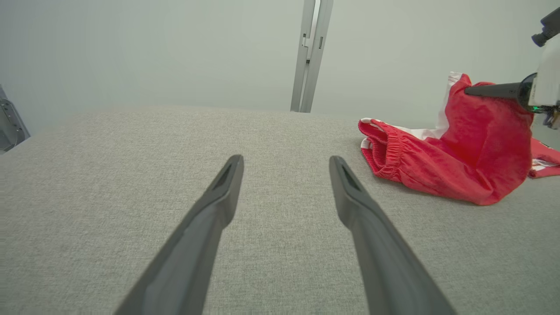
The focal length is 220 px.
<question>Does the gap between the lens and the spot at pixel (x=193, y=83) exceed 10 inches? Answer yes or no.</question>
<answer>Yes.</answer>
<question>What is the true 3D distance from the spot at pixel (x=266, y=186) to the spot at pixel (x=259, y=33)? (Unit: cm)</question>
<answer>56.7 centimetres.</answer>
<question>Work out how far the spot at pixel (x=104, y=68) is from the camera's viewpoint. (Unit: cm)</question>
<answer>66.3 centimetres.</answer>
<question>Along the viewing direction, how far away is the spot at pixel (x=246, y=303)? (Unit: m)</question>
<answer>0.164 metres.</answer>
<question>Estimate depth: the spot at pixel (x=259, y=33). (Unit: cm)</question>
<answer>65.3 centimetres.</answer>
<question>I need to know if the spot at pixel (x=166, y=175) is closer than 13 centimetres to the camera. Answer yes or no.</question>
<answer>No.</answer>
